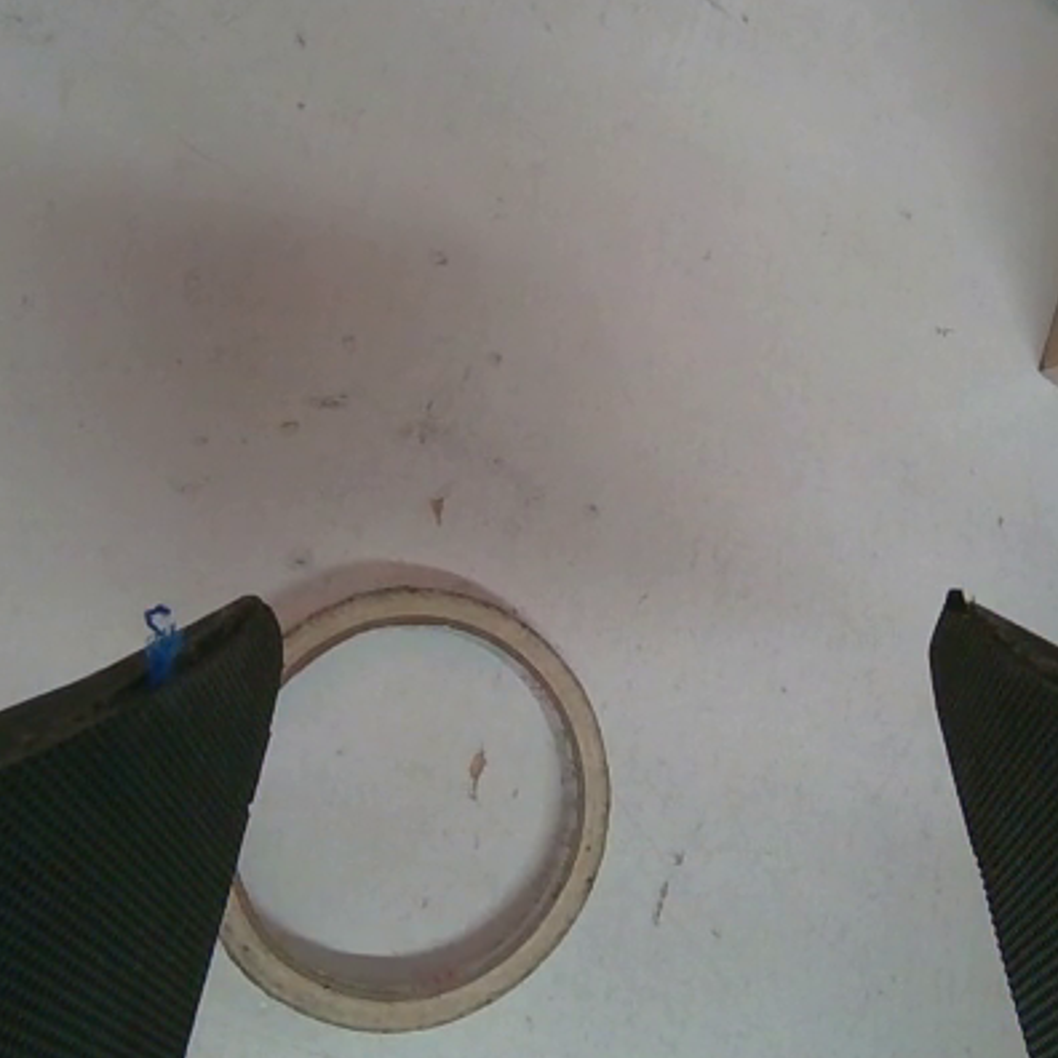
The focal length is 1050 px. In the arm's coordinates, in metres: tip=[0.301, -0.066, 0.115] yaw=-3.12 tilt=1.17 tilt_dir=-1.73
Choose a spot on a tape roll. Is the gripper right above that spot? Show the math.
Tape roll: pixel (482, 971)
Going straight down, the gripper lands at: (425, 679)
Offset right in the picture ≈ 0.015 m
Offset up in the picture ≈ -0.063 m
Picture right, in the arm's axes = (cos(yaw), sin(yaw)) = (cos(-3.12), sin(-3.12)) = (-1.000, -0.022)
Picture up, in the arm's axes = (-sin(yaw), cos(yaw)) = (0.022, -1.000)
Move = offset right × picture right + offset up × picture up = 0.015 × (-1.000, -0.022) + (-0.063) × (0.022, -1.000) = (-0.016, 0.063) m
Goal = tip + move = (0.301, -0.066) + (-0.016, 0.063) = (0.285, -0.003) m
Length of the move = √((-0.016)² + 0.063²) = 0.065 m
Lined up (within 0.02 m)? 0.065 ≥ 0.02, so no
